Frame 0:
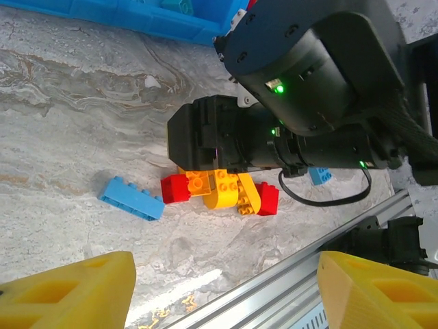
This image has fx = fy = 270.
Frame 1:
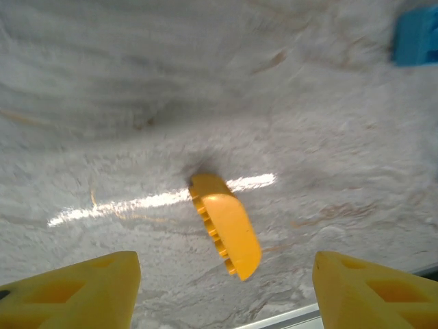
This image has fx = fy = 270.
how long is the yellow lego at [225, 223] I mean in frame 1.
about 2.7 inches

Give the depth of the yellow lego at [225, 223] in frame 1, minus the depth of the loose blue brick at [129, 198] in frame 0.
-5.1 inches

